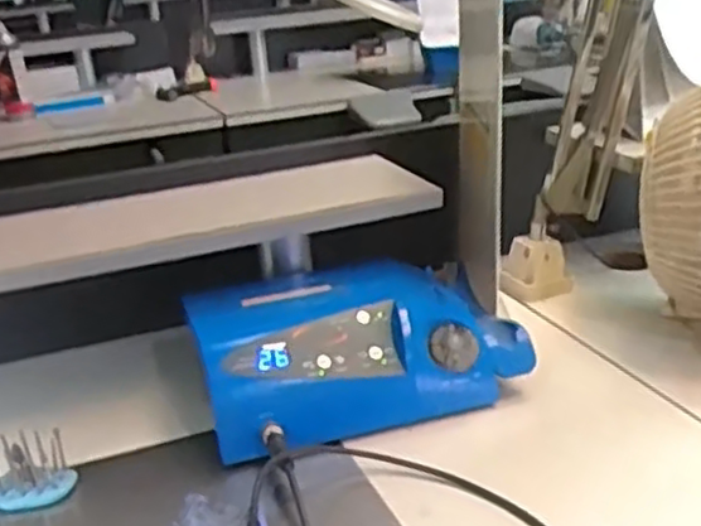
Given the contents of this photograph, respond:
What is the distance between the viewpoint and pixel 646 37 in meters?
0.820

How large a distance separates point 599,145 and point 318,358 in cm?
38.5

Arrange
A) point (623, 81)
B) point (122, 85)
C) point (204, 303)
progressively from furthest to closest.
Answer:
1. point (122, 85)
2. point (623, 81)
3. point (204, 303)

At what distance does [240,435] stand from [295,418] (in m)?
0.043

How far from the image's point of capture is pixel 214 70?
7.891 ft

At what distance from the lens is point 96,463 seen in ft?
2.063

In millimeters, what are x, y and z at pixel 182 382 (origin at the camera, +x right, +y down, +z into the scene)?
(-151, 108, 752)

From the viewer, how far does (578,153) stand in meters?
0.861

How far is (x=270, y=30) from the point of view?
2.442m

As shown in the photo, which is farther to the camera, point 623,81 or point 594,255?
point 594,255

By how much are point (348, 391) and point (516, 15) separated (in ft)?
7.560

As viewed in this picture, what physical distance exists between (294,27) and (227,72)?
0.755 ft

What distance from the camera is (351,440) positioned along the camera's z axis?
2.067 feet

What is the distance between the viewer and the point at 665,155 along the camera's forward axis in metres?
0.727

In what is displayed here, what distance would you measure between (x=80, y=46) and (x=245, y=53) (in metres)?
0.445

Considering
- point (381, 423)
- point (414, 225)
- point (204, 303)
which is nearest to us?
point (381, 423)

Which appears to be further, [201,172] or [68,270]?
[201,172]

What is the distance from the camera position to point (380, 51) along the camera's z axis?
2.580 meters

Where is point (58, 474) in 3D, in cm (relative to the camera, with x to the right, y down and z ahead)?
(-21.1, 15.3, 60.0)

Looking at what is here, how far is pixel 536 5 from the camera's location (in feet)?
9.012

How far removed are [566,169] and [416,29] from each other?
164.3 centimetres

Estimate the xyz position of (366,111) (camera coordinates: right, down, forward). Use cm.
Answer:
(3.7, -35.4, 207.5)

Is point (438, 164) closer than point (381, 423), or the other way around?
point (381, 423)
